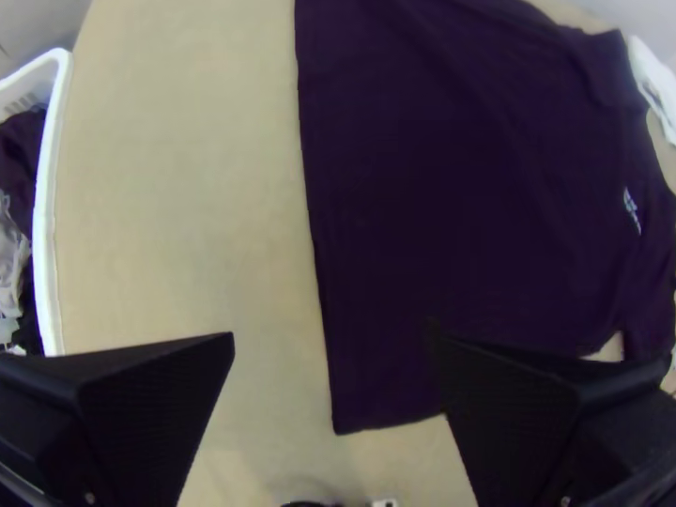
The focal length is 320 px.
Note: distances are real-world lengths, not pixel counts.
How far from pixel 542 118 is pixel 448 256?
0.215 meters

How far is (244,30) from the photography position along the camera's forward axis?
262mm

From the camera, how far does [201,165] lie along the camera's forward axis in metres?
0.248

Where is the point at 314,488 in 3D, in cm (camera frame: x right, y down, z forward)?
(-2.0, 21.3, 23.7)

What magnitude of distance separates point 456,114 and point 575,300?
0.235 meters

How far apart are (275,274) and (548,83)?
0.403 meters

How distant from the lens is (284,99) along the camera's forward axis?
261 millimetres

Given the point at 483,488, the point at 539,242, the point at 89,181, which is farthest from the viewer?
the point at 539,242

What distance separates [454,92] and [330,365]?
0.931 ft

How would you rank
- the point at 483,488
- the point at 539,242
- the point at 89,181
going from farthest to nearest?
the point at 539,242 > the point at 89,181 > the point at 483,488

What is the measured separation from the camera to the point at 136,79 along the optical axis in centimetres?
24.4

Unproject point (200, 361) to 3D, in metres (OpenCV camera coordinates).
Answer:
(-0.037, 0.029, 0.079)

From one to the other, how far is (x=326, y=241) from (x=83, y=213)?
22.8 centimetres

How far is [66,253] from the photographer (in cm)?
22.4

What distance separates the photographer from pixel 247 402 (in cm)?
23.8

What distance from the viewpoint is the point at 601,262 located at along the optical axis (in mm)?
293

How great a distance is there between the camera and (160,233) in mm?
239

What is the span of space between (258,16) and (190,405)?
1.147ft

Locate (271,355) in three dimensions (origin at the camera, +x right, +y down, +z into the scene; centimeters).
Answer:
(-5.2, 8.1, 24.4)

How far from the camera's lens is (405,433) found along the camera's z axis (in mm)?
252

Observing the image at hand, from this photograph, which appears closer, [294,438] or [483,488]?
[483,488]

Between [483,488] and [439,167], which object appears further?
[439,167]

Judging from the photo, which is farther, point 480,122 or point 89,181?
point 480,122
